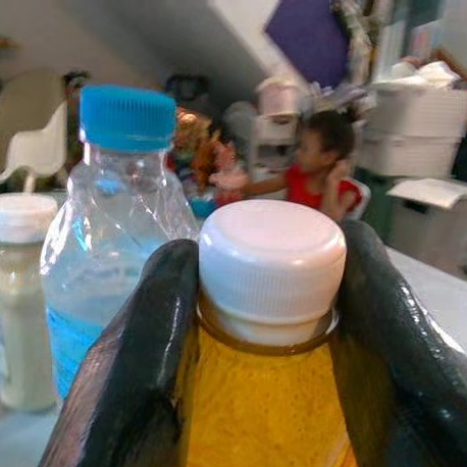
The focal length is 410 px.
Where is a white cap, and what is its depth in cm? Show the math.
Position in the image: (272, 266)
Opposite edges: (199, 273), (343, 273)
Size in pixels = 343 - 199 = 144 px
True size ≈ 2.7 cm
Depth = focal length * true size / size in pixels = 410 * 2.7 / 144 = 7.7 cm
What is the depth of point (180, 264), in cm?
8.0
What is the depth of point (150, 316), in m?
0.07
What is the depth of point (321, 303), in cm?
7.5
